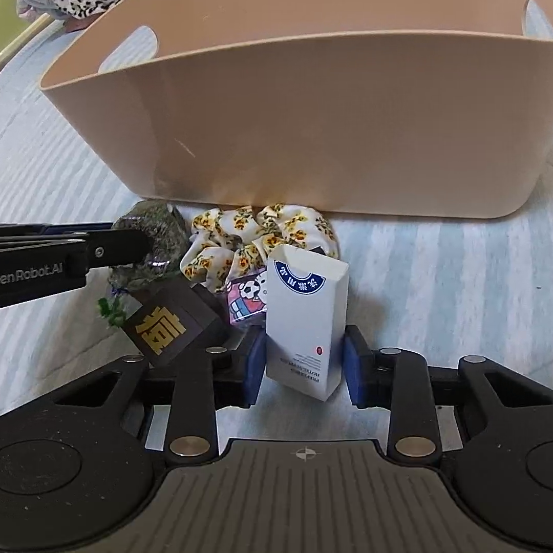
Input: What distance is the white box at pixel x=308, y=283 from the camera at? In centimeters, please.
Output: about 11.8 centimeters
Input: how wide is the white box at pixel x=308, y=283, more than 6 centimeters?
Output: no
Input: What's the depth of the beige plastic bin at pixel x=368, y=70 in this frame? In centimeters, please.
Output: about 11.9 centimeters
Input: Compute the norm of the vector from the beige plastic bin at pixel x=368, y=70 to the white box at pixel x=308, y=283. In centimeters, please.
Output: about 7.4 centimeters
